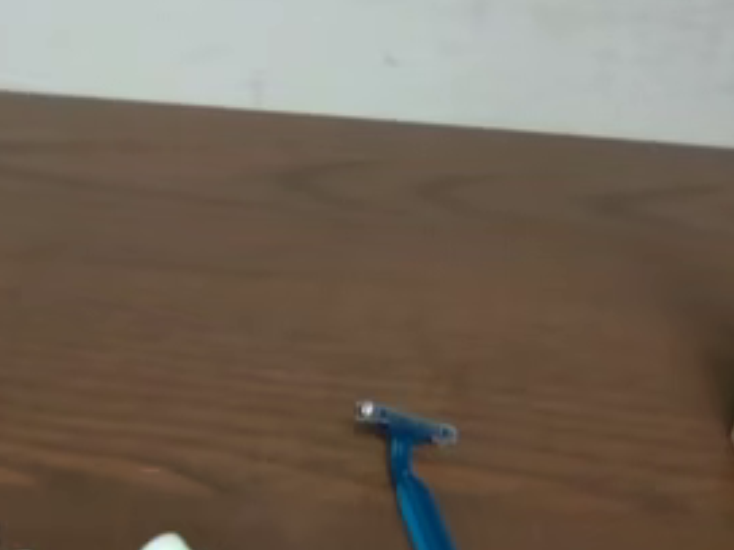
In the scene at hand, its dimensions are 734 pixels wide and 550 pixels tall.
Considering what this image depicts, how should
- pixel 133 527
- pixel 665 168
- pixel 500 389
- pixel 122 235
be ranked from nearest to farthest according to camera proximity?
pixel 133 527 < pixel 500 389 < pixel 122 235 < pixel 665 168

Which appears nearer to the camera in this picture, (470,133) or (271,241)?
(271,241)

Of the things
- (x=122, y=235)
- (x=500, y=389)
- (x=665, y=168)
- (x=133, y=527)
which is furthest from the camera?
(x=665, y=168)

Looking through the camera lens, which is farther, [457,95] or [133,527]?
[457,95]

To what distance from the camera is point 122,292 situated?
42.7cm

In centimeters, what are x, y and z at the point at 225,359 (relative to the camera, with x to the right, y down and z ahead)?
(-6.2, 3.7, 38.9)

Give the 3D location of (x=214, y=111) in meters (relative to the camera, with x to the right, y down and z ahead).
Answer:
(-0.105, -0.113, 0.609)

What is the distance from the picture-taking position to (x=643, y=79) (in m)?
0.601

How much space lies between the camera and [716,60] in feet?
1.942

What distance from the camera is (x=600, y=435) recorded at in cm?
36.4

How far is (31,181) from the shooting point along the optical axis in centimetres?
50.9

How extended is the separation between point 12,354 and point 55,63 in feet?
0.948

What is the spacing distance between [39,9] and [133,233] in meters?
0.208

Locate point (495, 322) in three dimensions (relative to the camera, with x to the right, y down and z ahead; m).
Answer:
(0.063, 0.023, 0.426)

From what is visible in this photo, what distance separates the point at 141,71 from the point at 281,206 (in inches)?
6.87

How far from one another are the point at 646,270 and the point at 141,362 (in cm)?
27.1

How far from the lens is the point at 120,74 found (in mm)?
605

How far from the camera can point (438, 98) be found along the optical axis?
61.1 centimetres

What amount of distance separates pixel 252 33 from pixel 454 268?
235mm

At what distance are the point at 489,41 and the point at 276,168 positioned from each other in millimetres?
172

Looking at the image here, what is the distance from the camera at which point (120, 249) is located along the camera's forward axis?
459mm

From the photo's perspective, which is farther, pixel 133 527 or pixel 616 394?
pixel 616 394

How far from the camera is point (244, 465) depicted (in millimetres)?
337
